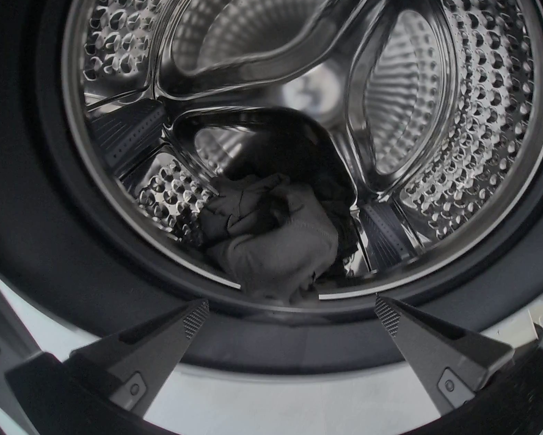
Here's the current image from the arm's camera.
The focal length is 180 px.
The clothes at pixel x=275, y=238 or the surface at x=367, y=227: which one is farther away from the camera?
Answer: The more distant is the surface at x=367, y=227.
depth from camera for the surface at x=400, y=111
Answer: Maybe 23.1 centimeters.
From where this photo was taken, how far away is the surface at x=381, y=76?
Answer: Depth: 18.8 centimeters.
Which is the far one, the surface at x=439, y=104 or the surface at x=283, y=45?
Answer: The surface at x=439, y=104 lies farther out.
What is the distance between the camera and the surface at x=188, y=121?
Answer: 26.6 centimeters from the camera.
